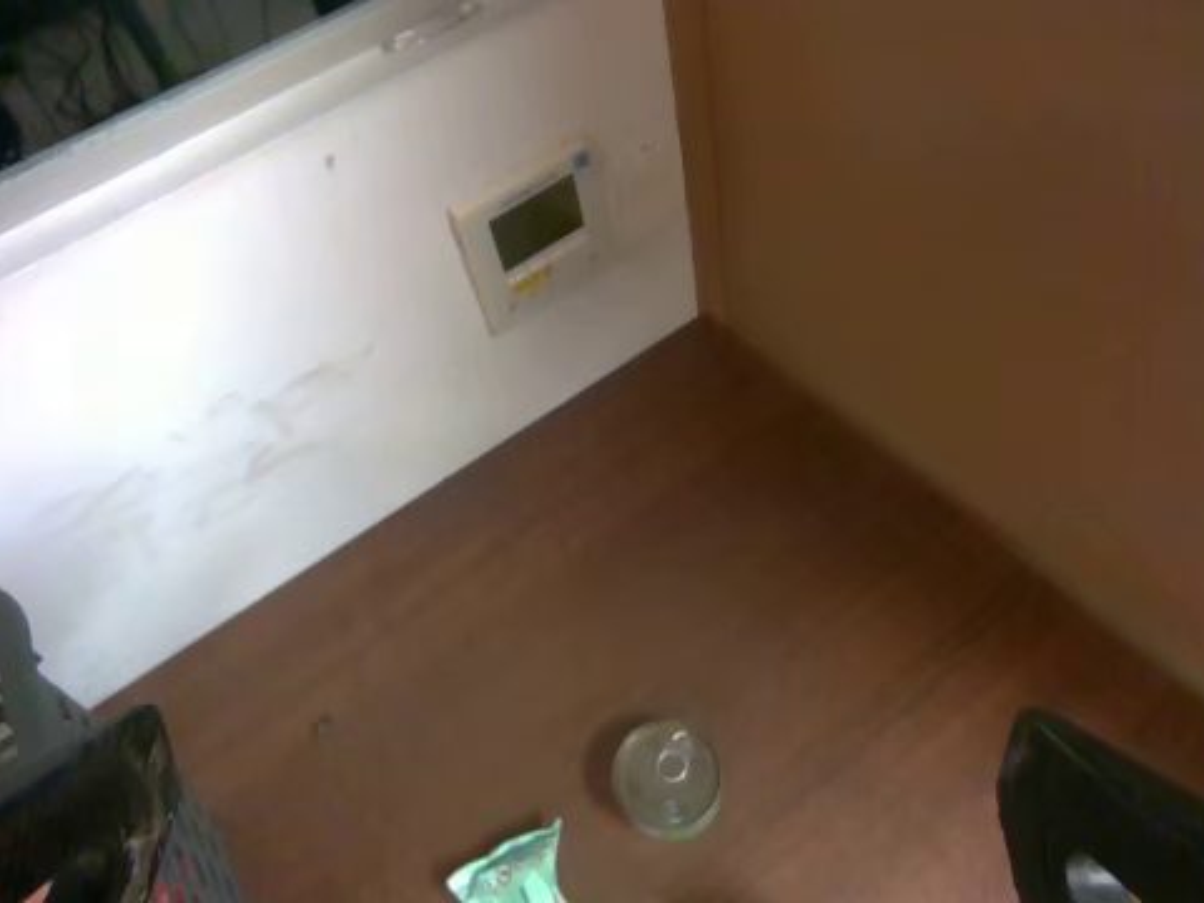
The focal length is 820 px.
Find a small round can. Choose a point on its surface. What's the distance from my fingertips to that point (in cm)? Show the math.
Where the fingertips would meet: pixel (590, 747), depth ≈ 9.5 cm
Small round can: pixel (663, 768), depth ≈ 56.4 cm
Ahead = object depth - fingertip depth = 56.4 - 9.5 = 46.9 cm
Right of the fingertips ≈ 5.0 cm
Down from the fingertips ≈ 18.8 cm
Total distance = √(ahead² + right² + down²) = √(46.9² + 5.0² + 18.8²) = 50.8 cm
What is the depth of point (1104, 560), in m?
0.57
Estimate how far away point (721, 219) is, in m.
0.74
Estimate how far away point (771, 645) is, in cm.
64.0
